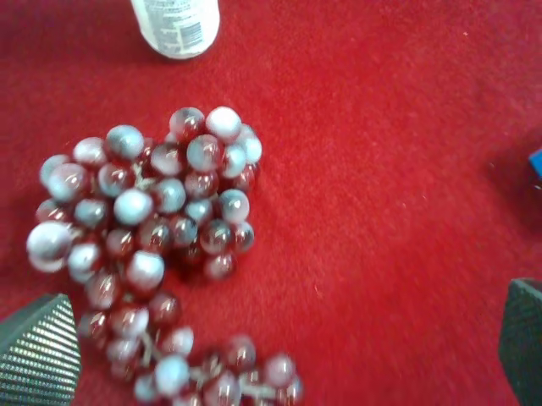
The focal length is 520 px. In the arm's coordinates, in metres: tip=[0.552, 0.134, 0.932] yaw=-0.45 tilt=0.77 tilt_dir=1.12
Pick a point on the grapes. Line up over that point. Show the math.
Grapes: at (152, 220)
Where the gripper would land: (282, 364)
Gap right in the picture: about -0.064 m
Gap up in the picture: about 0.070 m
Picture right, in the arm's axes = (cos(yaw), sin(yaw)) = (cos(-0.45), sin(-0.45)) = (0.900, -0.435)
Picture up, in the arm's axes = (-sin(yaw), cos(yaw)) = (0.435, 0.900)
Move = gap right * picture right + gap up * picture up = -0.064 * (0.900, -0.435) + 0.070 * (0.435, 0.900) = (-0.027, 0.091) m
Target = tip + move = (0.552, 0.134) + (-0.027, 0.091) = (0.525, 0.225) m
Length of the move = sqrt((-0.027)^2 + 0.091^2) = 0.095 m
Lined up before the move (within 0.02 m)? 0.095 >= 0.02, so no
